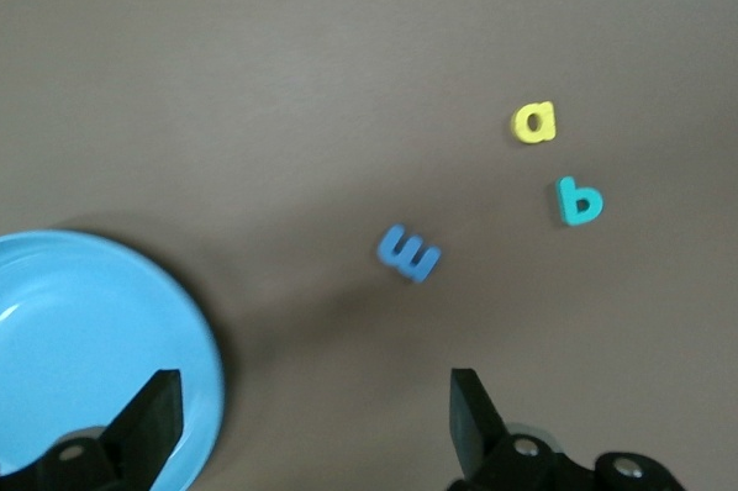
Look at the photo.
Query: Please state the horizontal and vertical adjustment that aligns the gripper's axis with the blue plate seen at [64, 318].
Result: Shift 16.7 cm to the left and 2.4 cm down.
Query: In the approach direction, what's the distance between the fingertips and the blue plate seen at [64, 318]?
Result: I'd say 13.2 cm.
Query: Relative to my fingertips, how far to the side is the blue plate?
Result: Close to 16.7 cm to the left.
